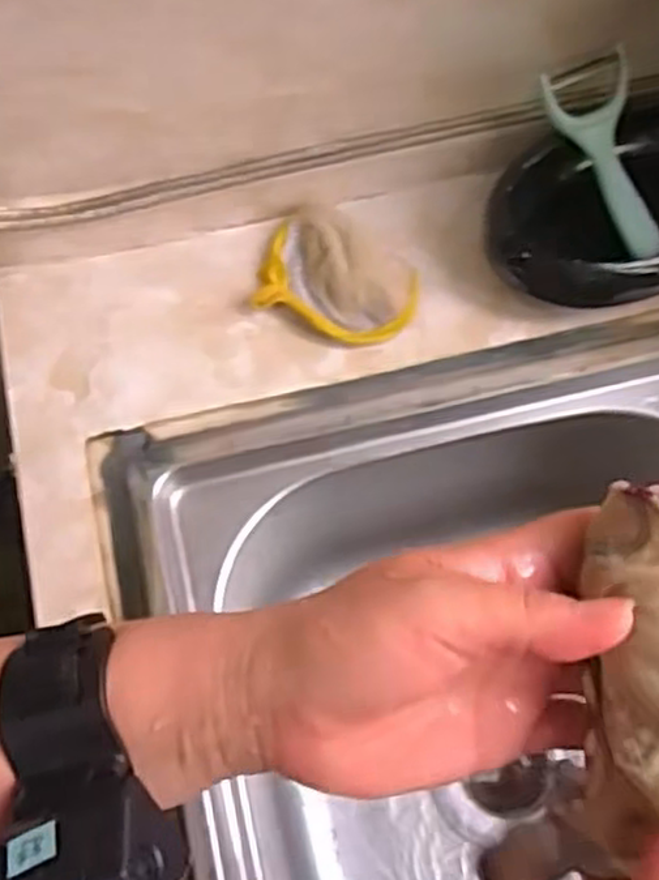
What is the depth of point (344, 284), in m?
0.59
